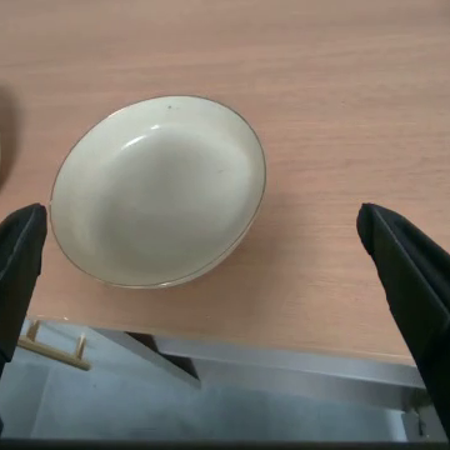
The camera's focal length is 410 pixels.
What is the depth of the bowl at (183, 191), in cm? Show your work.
Actual size ≈ 15.5 cm
Edges: (53, 191), (263, 191)
Size in pixels = 263 − 53 = 210 px
Distance from the camera = focal length × actual size ÷ size in pixels = 410 × 15.5 ÷ 210 = 30.3 cm
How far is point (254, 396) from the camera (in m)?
0.921
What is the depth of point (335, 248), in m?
0.254
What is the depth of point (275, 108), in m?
0.332
